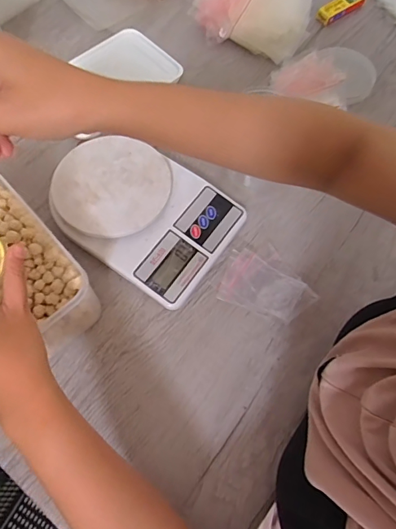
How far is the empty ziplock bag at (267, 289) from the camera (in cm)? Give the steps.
Opposite edges: (225, 266), (316, 299)
Real size ≈ 10.9 cm
Size in the image = √((316 − 225)² + (299 − 266)²) = 97 px
Focal length ≈ 400 px
Depth = focal length × real size ÷ size in the image = 400 × 10.9 ÷ 97 = 44.9 cm
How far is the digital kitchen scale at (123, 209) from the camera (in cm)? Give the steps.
Opposite edges: (63, 157), (213, 265)
Real size ≈ 21.6 cm
Size in the image = √((213 − 63)² + (265 − 157)²) = 185 px
Depth = focal length × real size ÷ size in the image = 400 × 21.6 ÷ 185 = 46.7 cm
